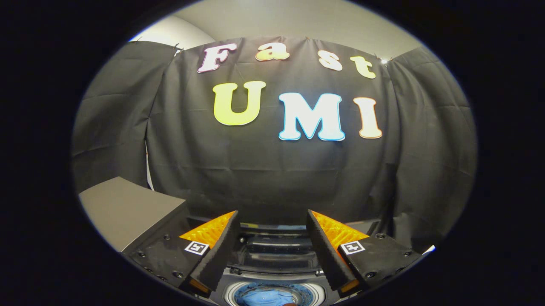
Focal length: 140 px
Input: Depth estimate for the black cloth wall @ (272,170), please. (in centimetres) Answer in JSON.
Output: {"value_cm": 72.8}
Input: depth from camera for the spot at (334,119)
(in centimetres) Answer in JSON.
Output: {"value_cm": 68.0}
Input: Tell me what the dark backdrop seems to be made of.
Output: Black fabric
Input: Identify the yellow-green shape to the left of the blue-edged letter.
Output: It is a cut-out letter U.
Input: Does the gap between the lens and the spot at (303,146) exceed 40 centimeters? Answer in JSON.
Output: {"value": true}
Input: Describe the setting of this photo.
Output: An indoor space with a curtained-off backdrop
